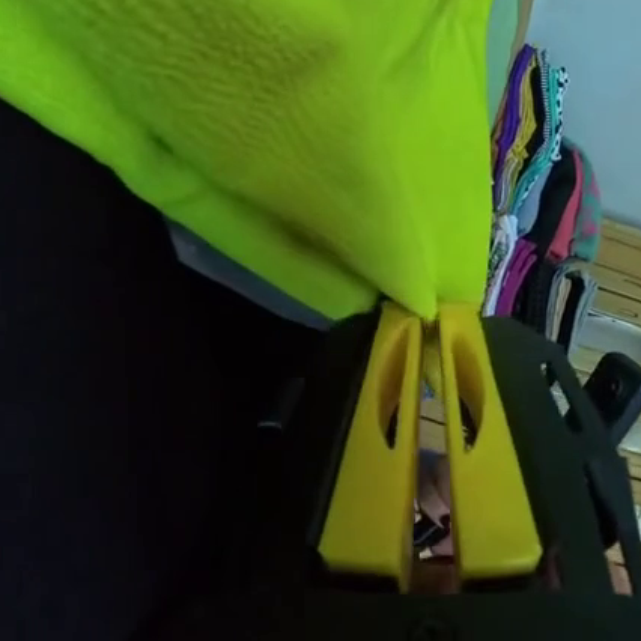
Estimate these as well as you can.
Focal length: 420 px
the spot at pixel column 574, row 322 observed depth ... 1.22 meters
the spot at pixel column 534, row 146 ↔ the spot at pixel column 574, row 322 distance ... 0.64 meters
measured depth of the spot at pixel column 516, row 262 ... 0.87 meters
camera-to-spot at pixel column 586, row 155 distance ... 1.40 meters
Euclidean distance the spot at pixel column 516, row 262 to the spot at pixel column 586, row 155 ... 0.98 meters
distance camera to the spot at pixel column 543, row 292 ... 1.25 meters
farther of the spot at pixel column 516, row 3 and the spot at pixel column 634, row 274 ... The spot at pixel column 634, row 274
